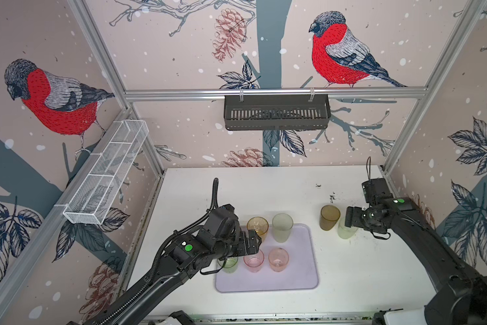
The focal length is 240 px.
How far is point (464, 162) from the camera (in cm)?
77.3
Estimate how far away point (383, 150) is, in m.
1.195
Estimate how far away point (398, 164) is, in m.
1.185
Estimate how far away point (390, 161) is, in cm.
121.2
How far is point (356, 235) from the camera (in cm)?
98.3
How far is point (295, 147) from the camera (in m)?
1.188
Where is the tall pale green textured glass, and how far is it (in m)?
(281, 229), 0.935 m
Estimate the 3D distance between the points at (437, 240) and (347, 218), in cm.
29.7
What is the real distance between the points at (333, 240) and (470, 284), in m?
0.540
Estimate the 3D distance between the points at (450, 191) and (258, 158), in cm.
79.9
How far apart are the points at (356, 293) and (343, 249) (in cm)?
16.8
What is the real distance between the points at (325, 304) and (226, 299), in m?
0.343
